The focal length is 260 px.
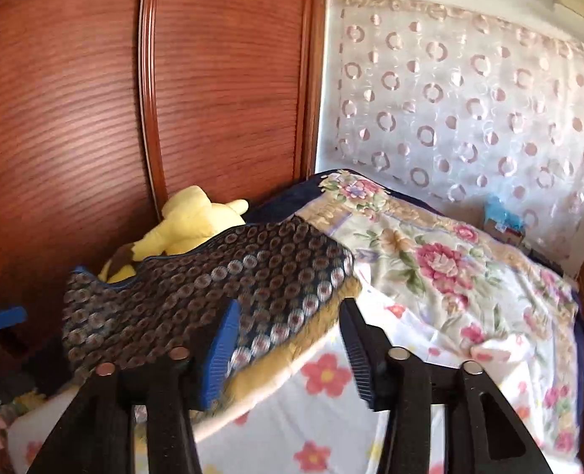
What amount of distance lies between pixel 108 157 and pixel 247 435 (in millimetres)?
709

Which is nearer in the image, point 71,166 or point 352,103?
point 71,166

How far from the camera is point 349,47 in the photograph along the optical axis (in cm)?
158.1

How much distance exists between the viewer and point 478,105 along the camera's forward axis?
4.017ft

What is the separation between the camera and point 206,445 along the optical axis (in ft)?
0.731

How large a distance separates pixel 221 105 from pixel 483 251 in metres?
1.285

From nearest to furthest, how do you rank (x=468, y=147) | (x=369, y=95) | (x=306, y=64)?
(x=306, y=64) < (x=468, y=147) < (x=369, y=95)

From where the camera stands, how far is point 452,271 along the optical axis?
2.966 ft

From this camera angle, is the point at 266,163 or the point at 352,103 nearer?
the point at 266,163

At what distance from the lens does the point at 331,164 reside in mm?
2190

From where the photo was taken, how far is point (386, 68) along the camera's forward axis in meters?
1.512

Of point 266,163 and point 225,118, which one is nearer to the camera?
point 225,118

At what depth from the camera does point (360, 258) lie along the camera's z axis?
36.89 inches

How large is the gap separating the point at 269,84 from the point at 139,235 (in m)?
0.731

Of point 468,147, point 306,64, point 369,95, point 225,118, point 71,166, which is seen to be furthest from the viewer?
point 369,95

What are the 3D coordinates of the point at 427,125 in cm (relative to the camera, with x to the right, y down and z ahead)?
(95.3, -78.9, 153.3)

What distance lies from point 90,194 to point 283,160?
83.6 centimetres

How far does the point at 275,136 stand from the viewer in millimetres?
1055

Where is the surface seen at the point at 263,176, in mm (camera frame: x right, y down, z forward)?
(-124, -260, 1099)

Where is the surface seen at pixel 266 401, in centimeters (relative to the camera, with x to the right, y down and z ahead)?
(-3.2, 20.9, 28.4)

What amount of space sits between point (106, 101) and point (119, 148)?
0.477 feet

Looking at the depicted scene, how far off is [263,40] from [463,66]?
1.360 meters

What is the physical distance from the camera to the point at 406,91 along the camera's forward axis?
1509 millimetres
